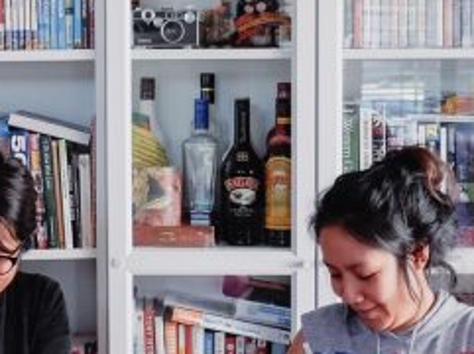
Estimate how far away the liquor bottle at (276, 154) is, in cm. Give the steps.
Opposite edges: (278, 84), (277, 246)
Physical size ≈ 36.3 cm
Apparent size = √((278 − 277)² + (246 − 84)²) = 162 px
Focal length ≈ 1460 px
Depth = focal length × physical size / apparent size = 1460 × 36.3 / 162 = 327.1 cm
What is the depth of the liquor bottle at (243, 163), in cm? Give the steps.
Opposite edges: (240, 98), (240, 246)
Physical size ≈ 33.4 cm
Apparent size = 246 − 98 = 148 px
Depth = focal length × physical size / apparent size = 1460 × 33.4 / 148 = 329.5 cm
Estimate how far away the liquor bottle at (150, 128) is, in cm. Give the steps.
Opposite edges: (149, 76), (151, 168)
Physical size ≈ 20.6 cm
Apparent size = √((151 − 149)² + (168 − 76)²) = 92 px
Depth = focal length × physical size / apparent size = 1460 × 20.6 / 92 = 326.9 cm
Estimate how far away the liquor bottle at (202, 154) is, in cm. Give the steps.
Opposite edges: (201, 95), (204, 228)
Physical size ≈ 30.5 cm
Apparent size = √((204 − 201)² + (228 − 95)²) = 133 px
Depth = focal length × physical size / apparent size = 1460 × 30.5 / 133 = 334.8 cm
